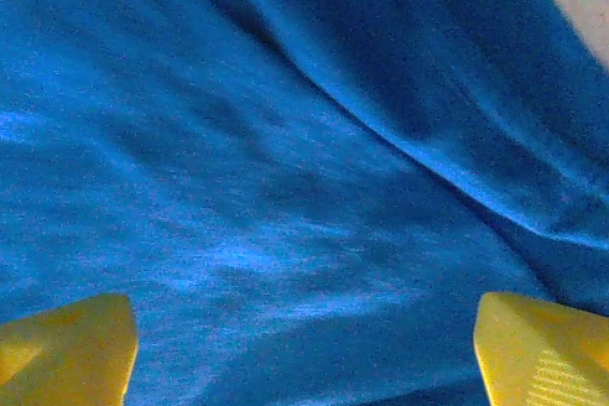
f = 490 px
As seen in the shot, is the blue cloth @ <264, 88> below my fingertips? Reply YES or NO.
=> NO.
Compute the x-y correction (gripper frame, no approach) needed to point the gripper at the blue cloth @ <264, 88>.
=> 0.9 cm left and 3.3 cm up.
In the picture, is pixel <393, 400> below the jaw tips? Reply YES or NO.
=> YES.
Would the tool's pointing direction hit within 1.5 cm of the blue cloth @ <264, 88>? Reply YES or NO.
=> NO.
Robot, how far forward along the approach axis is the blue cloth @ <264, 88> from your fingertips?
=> ~3.5 cm.
